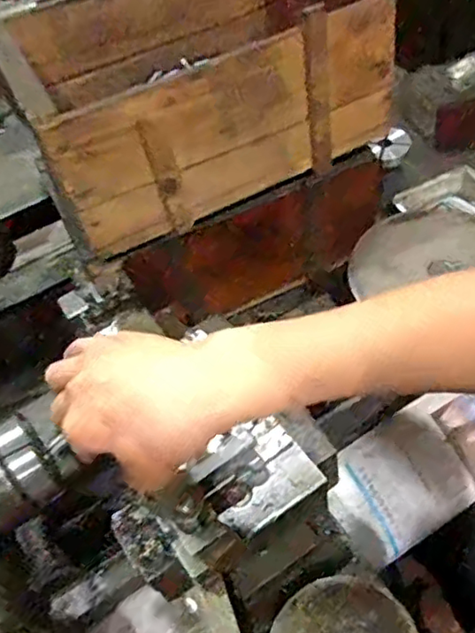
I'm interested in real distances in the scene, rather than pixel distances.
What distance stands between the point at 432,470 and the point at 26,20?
643 millimetres

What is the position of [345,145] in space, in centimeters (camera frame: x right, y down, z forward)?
(12.0, -18.9, 67.2)

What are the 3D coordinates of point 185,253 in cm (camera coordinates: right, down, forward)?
(-5.6, -7.0, 68.7)

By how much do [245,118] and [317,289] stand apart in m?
0.248

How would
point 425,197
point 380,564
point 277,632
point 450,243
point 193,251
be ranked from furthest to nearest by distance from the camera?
point 425,197 > point 193,251 > point 450,243 > point 380,564 > point 277,632

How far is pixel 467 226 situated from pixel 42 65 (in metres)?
0.504

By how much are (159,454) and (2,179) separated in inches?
37.02

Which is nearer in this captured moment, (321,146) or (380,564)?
(380,564)

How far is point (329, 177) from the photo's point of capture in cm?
69.1

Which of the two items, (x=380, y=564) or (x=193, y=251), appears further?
(x=193, y=251)

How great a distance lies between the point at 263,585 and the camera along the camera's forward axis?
0.425 metres

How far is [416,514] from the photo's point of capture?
581 mm

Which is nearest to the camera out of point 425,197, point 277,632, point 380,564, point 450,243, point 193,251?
point 277,632

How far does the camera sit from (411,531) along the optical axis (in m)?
0.577

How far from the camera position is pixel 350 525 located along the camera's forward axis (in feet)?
1.916

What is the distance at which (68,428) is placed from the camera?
1.093 feet

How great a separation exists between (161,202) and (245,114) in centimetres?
11.7

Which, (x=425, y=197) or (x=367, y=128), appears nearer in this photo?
(x=367, y=128)

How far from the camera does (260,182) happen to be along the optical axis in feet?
2.149

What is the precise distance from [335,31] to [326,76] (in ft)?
0.144

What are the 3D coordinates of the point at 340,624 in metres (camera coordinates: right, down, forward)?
(0.067, 0.202, 0.383)

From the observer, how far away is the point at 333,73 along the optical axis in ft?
1.972

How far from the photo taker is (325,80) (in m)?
0.604
